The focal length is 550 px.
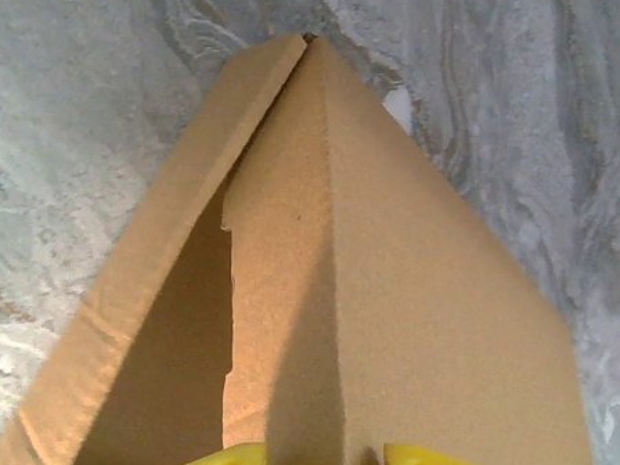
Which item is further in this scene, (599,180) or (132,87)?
(599,180)

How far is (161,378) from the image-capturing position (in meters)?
0.165

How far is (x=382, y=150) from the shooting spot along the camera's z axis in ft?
0.512

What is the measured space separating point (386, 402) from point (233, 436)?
0.096 ft

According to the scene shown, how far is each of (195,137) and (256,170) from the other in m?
0.032

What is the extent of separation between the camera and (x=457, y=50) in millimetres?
255

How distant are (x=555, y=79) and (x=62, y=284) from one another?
11.19 inches

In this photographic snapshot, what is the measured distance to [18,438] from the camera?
0.468ft

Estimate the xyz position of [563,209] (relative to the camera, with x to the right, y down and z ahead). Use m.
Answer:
(0.159, -0.014, 0.340)

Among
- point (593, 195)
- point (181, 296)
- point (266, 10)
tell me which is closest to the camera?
point (181, 296)

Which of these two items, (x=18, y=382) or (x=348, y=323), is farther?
(x=18, y=382)

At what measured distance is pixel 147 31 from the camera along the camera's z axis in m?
0.164

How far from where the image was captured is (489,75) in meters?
0.273

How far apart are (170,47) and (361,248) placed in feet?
0.313

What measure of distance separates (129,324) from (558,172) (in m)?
0.283

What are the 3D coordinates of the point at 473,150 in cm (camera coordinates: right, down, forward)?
(8.1, -4.1, 27.2)

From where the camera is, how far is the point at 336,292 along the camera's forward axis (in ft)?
0.328

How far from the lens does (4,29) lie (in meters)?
0.141

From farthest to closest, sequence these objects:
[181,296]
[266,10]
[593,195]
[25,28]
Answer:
[593,195] → [266,10] → [181,296] → [25,28]

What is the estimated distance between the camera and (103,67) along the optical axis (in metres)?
0.157

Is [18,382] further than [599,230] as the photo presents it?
No

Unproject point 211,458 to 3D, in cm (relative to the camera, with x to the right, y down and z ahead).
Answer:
(-1.5, 3.4, 8.0)

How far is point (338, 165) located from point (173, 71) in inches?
2.93
